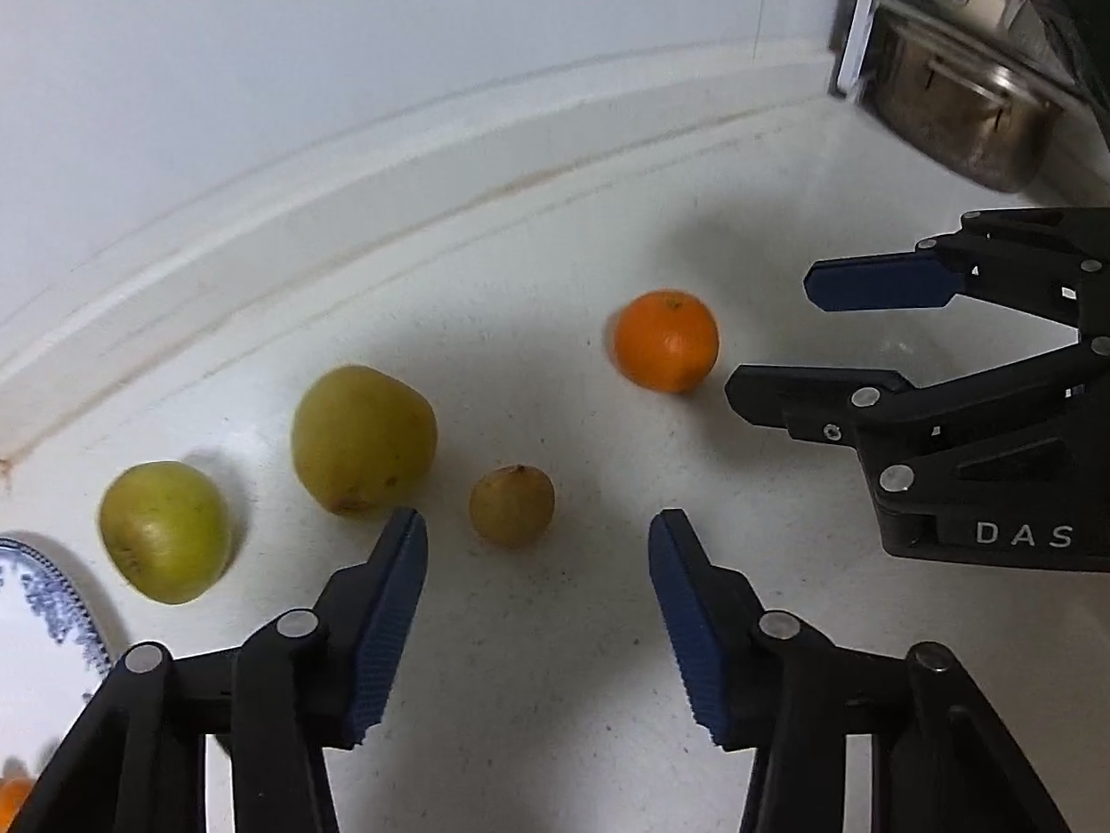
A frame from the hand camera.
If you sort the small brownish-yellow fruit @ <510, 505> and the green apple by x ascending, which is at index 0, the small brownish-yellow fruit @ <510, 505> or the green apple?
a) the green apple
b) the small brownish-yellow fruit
a

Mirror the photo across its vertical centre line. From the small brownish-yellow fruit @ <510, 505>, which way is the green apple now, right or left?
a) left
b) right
b

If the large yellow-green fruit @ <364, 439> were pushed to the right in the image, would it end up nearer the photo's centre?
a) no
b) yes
b

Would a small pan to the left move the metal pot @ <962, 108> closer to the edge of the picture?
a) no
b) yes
b

